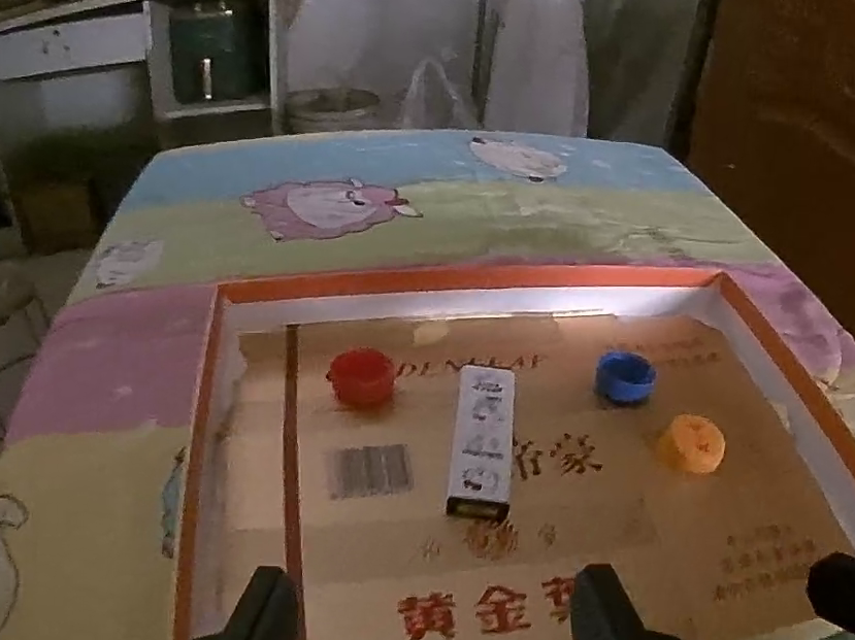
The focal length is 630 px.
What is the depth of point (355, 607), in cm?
22.2
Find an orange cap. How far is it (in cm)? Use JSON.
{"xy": [691, 444], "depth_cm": 27.3}
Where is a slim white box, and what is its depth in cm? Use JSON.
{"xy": [479, 456], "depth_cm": 25.9}
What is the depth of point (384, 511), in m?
0.252
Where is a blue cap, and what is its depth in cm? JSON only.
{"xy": [624, 377], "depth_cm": 31.4}
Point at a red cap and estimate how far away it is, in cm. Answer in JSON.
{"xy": [361, 377], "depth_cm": 29.1}
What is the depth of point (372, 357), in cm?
30.3
